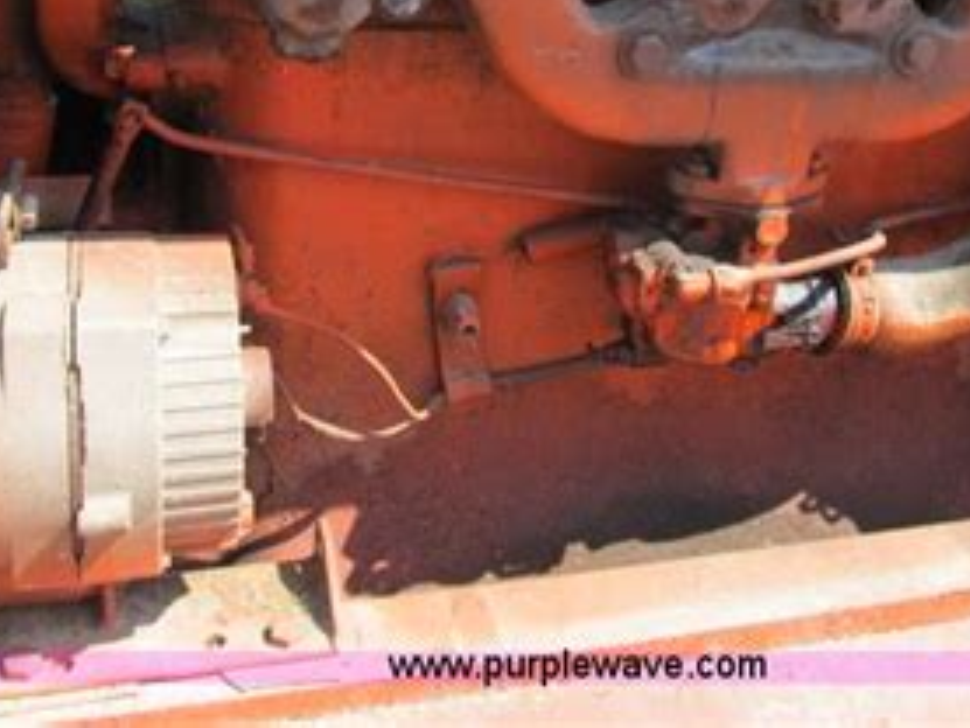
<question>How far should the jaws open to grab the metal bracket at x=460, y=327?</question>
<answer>0.8in</answer>
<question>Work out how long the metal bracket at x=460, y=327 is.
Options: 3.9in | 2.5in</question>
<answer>2.5in</answer>
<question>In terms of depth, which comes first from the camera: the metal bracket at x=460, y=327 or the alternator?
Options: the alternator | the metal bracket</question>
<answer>the alternator</answer>
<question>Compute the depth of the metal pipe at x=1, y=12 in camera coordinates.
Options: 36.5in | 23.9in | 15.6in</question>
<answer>36.5in</answer>
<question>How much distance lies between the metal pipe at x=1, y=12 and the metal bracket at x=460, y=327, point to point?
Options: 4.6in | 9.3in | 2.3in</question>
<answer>9.3in</answer>
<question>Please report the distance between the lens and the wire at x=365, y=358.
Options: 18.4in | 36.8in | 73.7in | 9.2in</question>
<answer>36.8in</answer>
